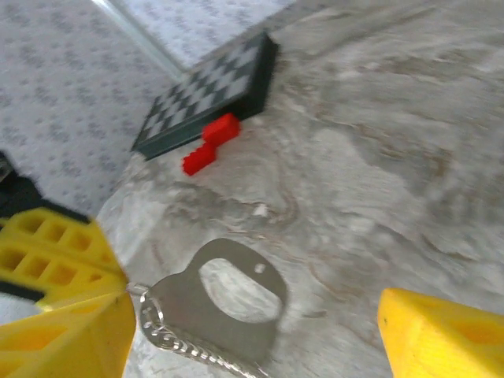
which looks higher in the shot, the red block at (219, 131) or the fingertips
In the shot, the red block at (219, 131) appears higher than the fingertips.
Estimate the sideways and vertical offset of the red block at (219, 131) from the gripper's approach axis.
Move the gripper 5.5 cm left and 5.9 cm down.
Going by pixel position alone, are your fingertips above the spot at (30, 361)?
Yes.
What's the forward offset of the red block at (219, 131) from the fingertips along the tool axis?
43.1 cm.
